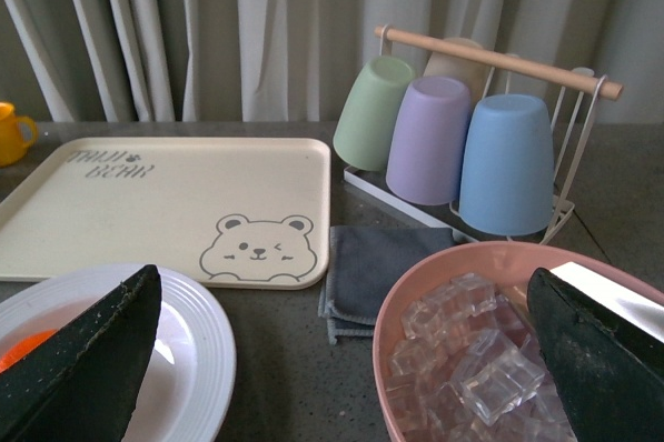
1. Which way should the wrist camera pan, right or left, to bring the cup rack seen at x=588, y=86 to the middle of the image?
Right
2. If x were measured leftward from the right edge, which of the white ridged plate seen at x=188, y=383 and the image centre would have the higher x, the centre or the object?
The object
